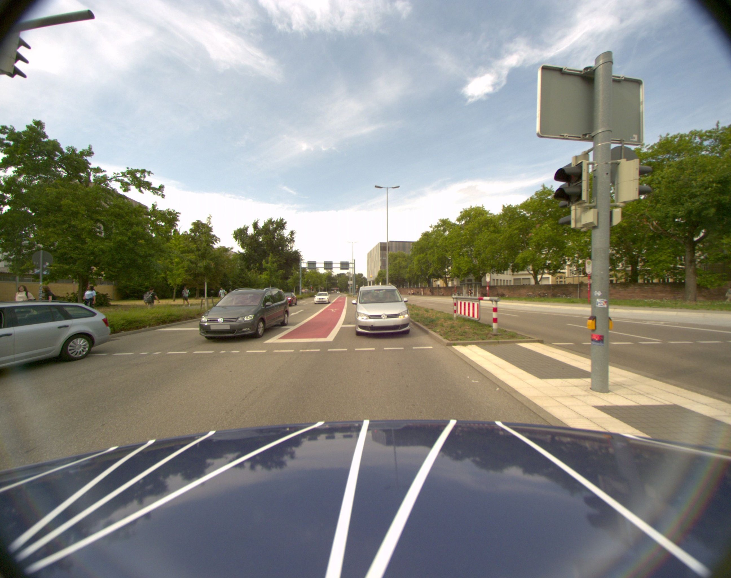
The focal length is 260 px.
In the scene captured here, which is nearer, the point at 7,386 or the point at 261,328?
the point at 7,386

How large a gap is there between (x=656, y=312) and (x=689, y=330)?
698cm

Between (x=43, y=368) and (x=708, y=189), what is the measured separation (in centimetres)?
2992

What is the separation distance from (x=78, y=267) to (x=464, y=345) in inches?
896

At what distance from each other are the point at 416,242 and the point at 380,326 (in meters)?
54.7

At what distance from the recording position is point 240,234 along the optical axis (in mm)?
56811

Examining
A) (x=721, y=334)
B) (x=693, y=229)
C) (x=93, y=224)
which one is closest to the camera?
(x=721, y=334)

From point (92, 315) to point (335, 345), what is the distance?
6500 millimetres

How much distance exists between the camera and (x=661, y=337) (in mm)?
7642

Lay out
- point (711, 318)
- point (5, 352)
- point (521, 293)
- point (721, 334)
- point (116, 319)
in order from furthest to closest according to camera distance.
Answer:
1. point (521, 293)
2. point (711, 318)
3. point (116, 319)
4. point (721, 334)
5. point (5, 352)

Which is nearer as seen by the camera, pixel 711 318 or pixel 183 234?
pixel 711 318

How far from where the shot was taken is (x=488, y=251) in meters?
40.8

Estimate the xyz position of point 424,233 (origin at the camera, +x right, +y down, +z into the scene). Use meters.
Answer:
(14.55, -14.91, 65.46)

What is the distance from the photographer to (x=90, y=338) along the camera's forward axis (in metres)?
6.44

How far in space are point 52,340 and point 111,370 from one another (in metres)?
1.36

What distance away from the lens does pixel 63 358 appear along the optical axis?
591cm

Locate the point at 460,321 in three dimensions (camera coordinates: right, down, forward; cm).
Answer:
(409, 131, 1119)

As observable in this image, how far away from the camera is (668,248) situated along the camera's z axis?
2896 cm

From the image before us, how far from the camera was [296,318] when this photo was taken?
610 inches

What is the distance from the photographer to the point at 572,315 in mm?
15250

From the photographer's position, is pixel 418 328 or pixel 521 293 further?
pixel 521 293

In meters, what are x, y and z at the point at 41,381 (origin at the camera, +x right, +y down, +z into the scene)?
(-6.54, 1.80, 5.16)

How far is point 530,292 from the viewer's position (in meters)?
42.5
